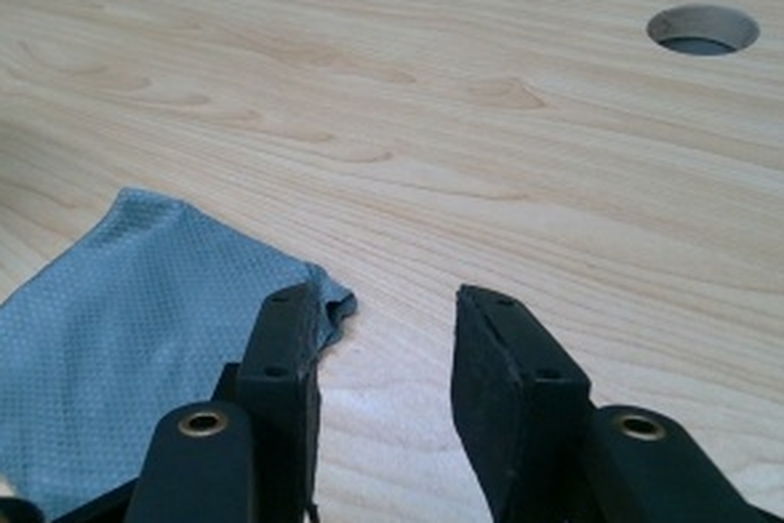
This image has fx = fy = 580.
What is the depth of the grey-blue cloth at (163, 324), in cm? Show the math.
Real size: about 12.3 cm
Opposite edges: (0, 473), (257, 240)
Size in pixels = sqrt((257 - 0)^2 + (473 - 240)^2) = 347 px
Depth = focal length * real size / size in pixels = 580 * 12.3 / 347 = 20.6 cm
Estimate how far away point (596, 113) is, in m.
0.261
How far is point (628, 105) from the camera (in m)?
0.261
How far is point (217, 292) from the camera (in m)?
0.225
